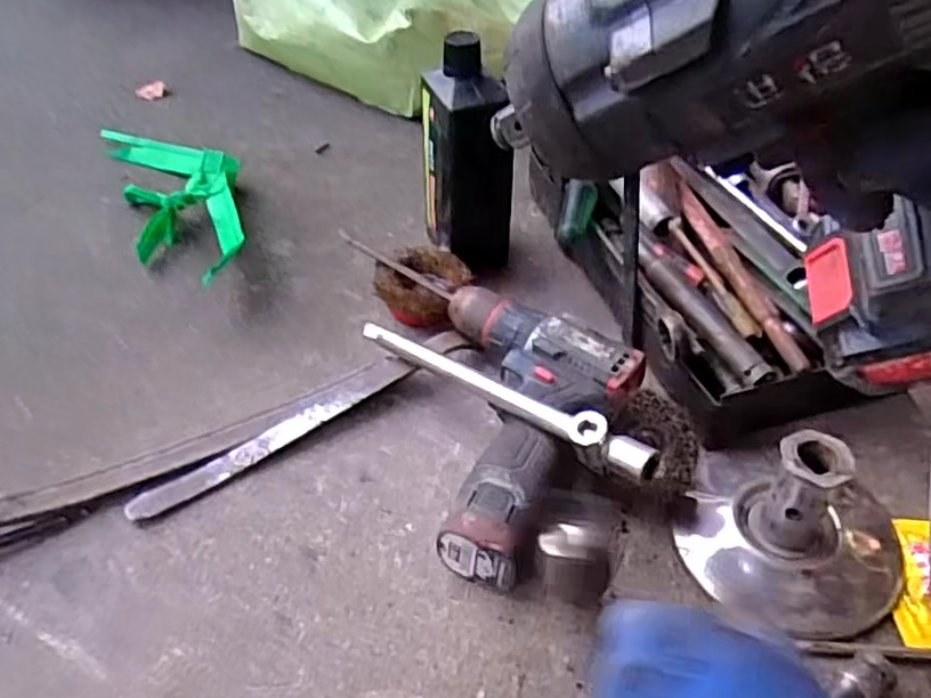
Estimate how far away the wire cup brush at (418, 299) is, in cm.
62.9
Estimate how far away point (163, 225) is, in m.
0.69
